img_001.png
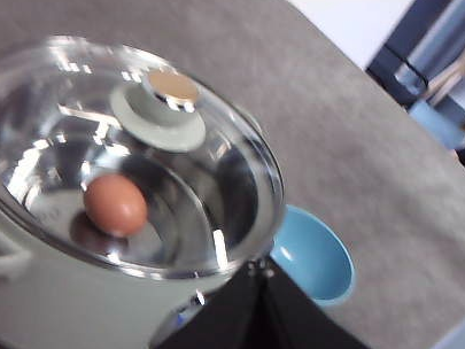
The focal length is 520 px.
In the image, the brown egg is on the left.
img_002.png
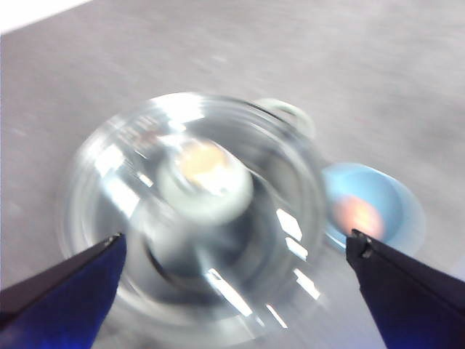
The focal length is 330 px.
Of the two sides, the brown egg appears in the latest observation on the right.
